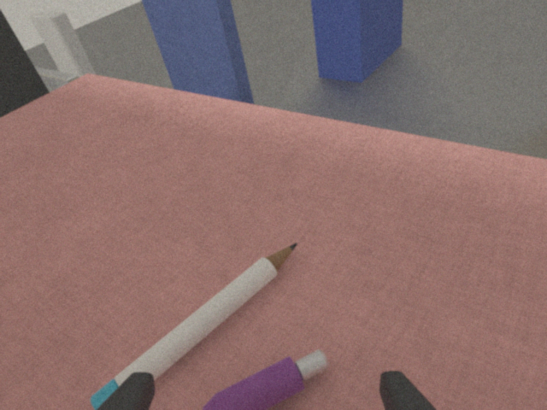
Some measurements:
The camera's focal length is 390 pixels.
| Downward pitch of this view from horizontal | 40 degrees |
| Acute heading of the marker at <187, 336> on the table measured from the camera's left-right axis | 43 degrees |
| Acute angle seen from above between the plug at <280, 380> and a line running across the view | 23 degrees |
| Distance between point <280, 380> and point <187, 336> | 5.2 cm |
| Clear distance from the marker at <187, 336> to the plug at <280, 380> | 2.9 cm |
